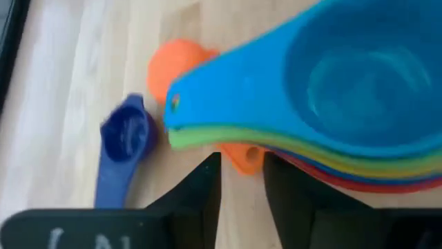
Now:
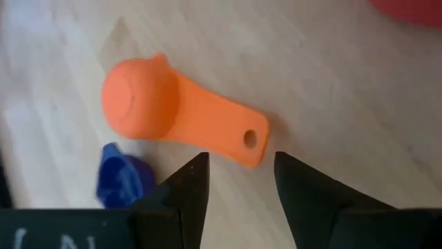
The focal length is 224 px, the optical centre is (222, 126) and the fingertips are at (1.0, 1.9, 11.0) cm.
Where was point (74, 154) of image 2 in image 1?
[93, 77]
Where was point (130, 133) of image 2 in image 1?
[161, 97]
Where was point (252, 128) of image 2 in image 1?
[255, 146]
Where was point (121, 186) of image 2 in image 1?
[124, 131]
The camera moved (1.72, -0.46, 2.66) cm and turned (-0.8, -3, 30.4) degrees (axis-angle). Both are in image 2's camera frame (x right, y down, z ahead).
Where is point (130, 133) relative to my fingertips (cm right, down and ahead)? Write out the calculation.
Same point in image 1: (161, 97)
Lens distortion: small
Without the rotation = (161, 97) rotated by (0.8, 3, -30.4) degrees = (166, 126)
Shift in x = 166 - 130 = 36 px
Pixels from centre = 166 - 222 = -56 px
Depth = (focal length * move right - pixels from centre * move ahead) / shift = (224 * 1.72 - (-56) * 2.66) / 36 = (385.28 - (-148.96)) / 36 = 534.24 / 36 = 14.8 cm
Right of the camera = (x - centre x) * depth / focal length = (130 - 222) * 14.8 / 224 = -6.1 cm
Down from the camera = (y - centre y) * depth / focal length = (133 - 126) * 14.8 / 224 = 0.5 cm
Offset = (right, down, depth) - fingertips = (-6.1, 0.5, 14.8) - (1.0, 1.9, 11.0) = (-7.1, -1.4, 3.8) cm
Between the fingers? no
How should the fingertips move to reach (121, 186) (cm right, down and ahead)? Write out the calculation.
Same point in image 1: (124, 131)
Lens distortion: small
Without the rotation = (124, 131) rotated by (0.8, 3, -30.4) degrees = (152, 173)
Shift in x = 152 - 121 = 31 px
Pixels from centre = 152 - 222 = -70 px
Depth = (focal length * move right - pixels from centre * move ahead) / shift = (224 * 1.72 - (-70) * 2.66) / 31 = (385.28 - (-186.2)) / 31 = 571.48 / 31 = 18.4 cm
Right of the camera = (x - centre x) * depth / focal length = (121 - 222) * 18.4 / 224 = -8.3 cm
Down from the camera = (y - centre y) * depth / focal length = (186 - 126) * 18.4 / 224 = 4.9 cm
Offset = (right, down, depth) - fingertips = (-8.3, 4.9, 18.4) - (1.0, 1.9, 11.0) = (-9.3, 3.0, 7.4) cm
Between the fingers? no
